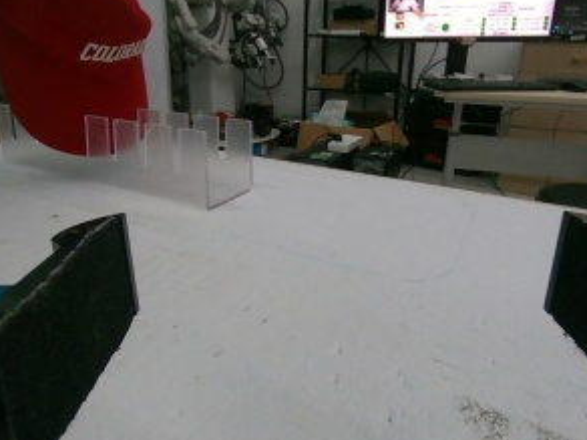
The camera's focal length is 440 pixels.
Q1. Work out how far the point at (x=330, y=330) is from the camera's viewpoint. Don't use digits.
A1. Twenty-two centimetres.

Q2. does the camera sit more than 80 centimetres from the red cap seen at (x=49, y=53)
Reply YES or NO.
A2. NO.

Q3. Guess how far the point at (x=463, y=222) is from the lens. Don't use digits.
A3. Thirty-five centimetres.

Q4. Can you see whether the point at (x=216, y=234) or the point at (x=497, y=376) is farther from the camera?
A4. The point at (x=216, y=234).

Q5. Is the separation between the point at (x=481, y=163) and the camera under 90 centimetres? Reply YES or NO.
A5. NO.

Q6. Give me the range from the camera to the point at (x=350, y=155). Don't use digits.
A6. One hundred eighty-five centimetres.

